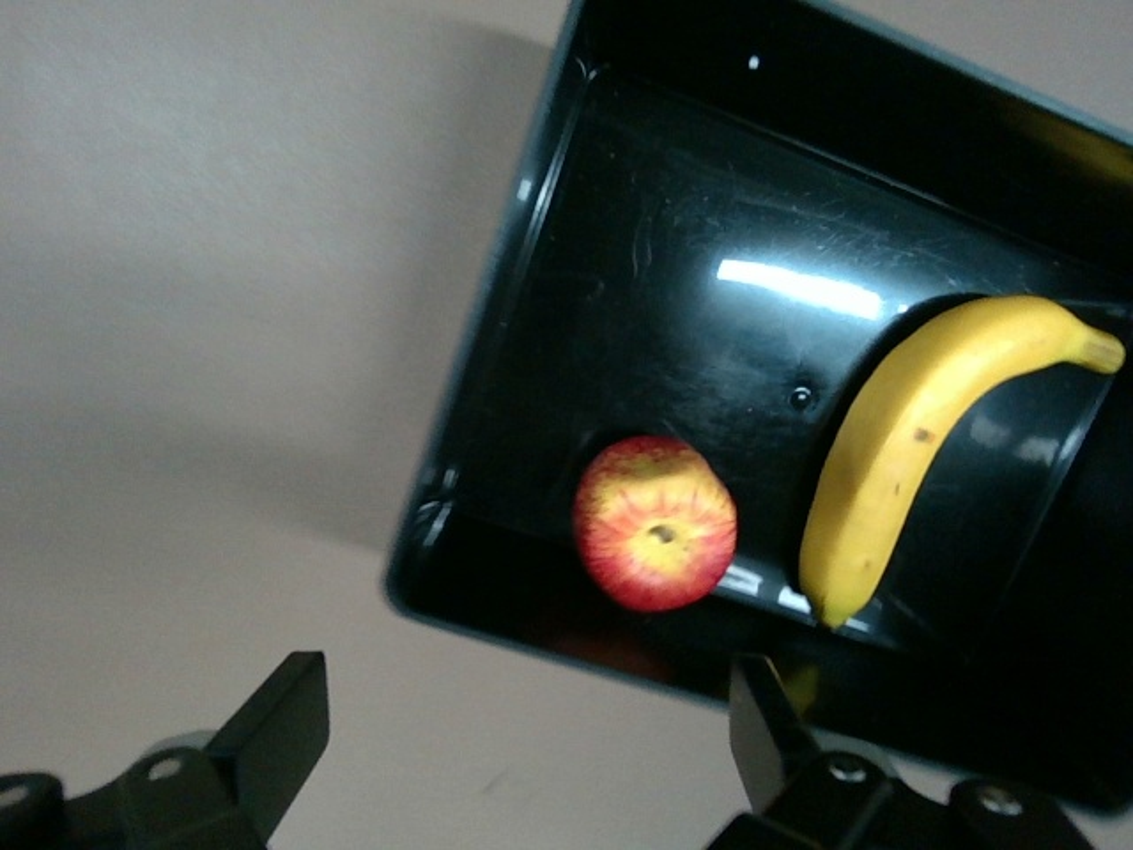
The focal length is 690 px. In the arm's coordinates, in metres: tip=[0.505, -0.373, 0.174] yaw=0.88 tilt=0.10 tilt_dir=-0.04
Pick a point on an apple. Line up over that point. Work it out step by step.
Apple: at (655, 512)
Spot straight below the gripper: (529, 499)
Error right in the image ≈ 0.049 m
Error up in the image ≈ 0.012 m
Image right, in the arm's axes = (cos(yaw), sin(yaw)) = (cos(0.88), sin(0.88)) = (0.637, 0.771)
Image up, in the arm's axes = (-sin(yaw), cos(yaw)) = (-0.771, 0.637)
Move = error right · image right + error up · image up = 0.049 · (0.637, 0.771) + 0.012 · (-0.771, 0.637) = (0.022, 0.045) m
Goal = tip + move = (0.505, -0.373) + (0.022, 0.045) = (0.527, -0.328) m
Length of the move = √(0.022² + 0.045²) = 0.050 m
Lined up to begin with (within 0.02 m)? 0.050 ≥ 0.02, so no
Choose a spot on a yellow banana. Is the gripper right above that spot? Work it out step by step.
Yellow banana: at (981, 344)
Spot straight below the gripper: (529, 499)
Error right in the image ≈ 0.202 m
Error up in the image ≈ 0.074 m
Image right, in the arm's axes = (cos(yaw), sin(yaw)) = (cos(0.88), sin(0.88)) = (0.637, 0.771)
Image up, in the arm's axes = (-sin(yaw), cos(yaw)) = (-0.771, 0.637)
Move = error right · image right + error up · image up = 0.202 · (0.637, 0.771) + 0.074 · (-0.771, 0.637) = (0.072, 0.203) m
Goal = tip + move = (0.505, -0.373) + (0.072, 0.203) = (0.577, -0.170) m
Length of the move = √(0.072² + 0.203²) = 0.215 m
Lined up (within 0.02 m)? 0.215 ≥ 0.02, so no
